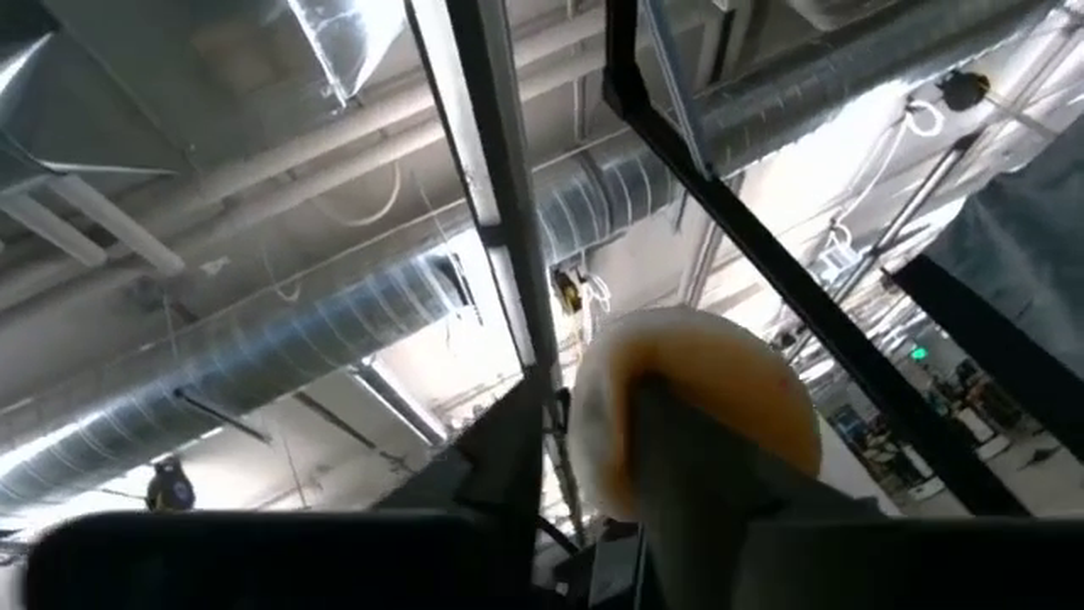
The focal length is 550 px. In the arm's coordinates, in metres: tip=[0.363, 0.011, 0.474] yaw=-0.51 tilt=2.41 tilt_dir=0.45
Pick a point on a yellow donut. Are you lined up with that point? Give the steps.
Yellow donut: pixel (729, 399)
Spot straight below the gripper: (596, 405)
Gap right in the picture ~ 0.023 m
Gap up in the picture ~ -0.003 m
Picture right, in the arm's axes = (cos(yaw), sin(yaw)) = (cos(-0.51), sin(-0.51)) = (0.873, -0.488)
Picture up, in the arm's axes = (-sin(yaw), cos(yaw)) = (0.488, 0.873)
Move = gap right * picture right + gap up * picture up = 0.023 * (0.873, -0.488) + (-0.003) * (0.488, 0.873) = (0.019, -0.014) m
New position = tip + move = (0.363, 0.011) + (0.019, -0.014) = (0.382, -0.003) m
Distance to move = sqrt(0.019**2 + (-0.014)**2) = 0.024 m
Lined up (within 0.02 m)? 0.024 >= 0.02, so no
